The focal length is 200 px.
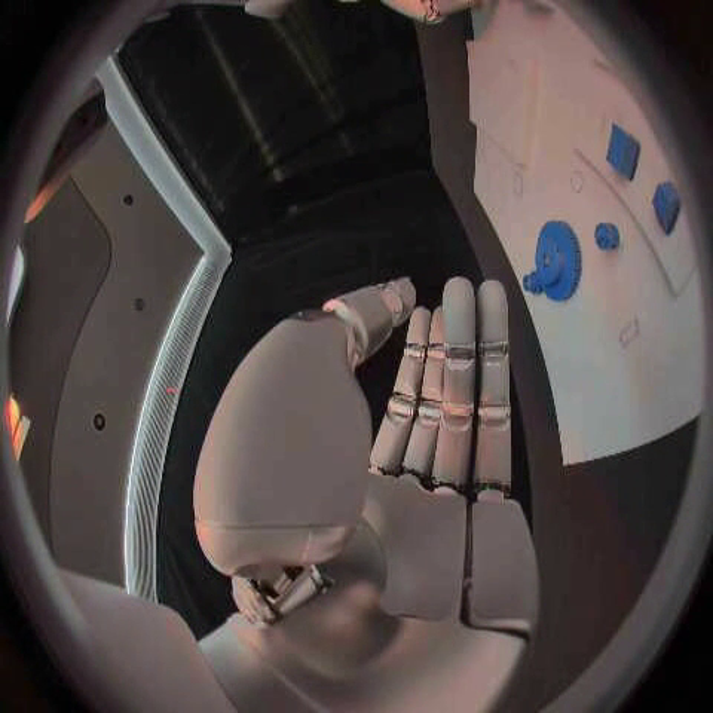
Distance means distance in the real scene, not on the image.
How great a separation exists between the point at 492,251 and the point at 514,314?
0.379 ft

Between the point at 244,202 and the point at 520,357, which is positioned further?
the point at 244,202

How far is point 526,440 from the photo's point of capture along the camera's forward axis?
22.9 centimetres

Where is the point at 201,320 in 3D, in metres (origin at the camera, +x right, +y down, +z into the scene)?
(-1.145, -0.209, 1.184)

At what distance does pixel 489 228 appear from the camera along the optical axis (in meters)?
0.294

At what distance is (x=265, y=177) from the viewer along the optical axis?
38.09 inches

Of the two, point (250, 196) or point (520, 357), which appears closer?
point (520, 357)

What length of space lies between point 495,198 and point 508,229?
0.055m

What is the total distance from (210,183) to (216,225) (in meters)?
0.286

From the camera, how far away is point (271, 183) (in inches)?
39.31

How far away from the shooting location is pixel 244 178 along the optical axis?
97.0 centimetres

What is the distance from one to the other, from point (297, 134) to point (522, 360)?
1173 mm

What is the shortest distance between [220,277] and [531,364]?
177.0 cm

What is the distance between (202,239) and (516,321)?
179.3 cm

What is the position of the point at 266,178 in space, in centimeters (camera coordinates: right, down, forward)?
(-56.6, -86.9, 97.5)

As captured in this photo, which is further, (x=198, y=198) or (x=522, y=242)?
(x=198, y=198)

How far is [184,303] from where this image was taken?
3.550 feet

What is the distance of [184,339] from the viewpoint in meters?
1.092

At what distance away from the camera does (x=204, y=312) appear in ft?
3.944

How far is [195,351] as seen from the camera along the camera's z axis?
3.807ft

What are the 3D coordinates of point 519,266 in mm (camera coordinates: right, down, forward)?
(218, -98, 212)
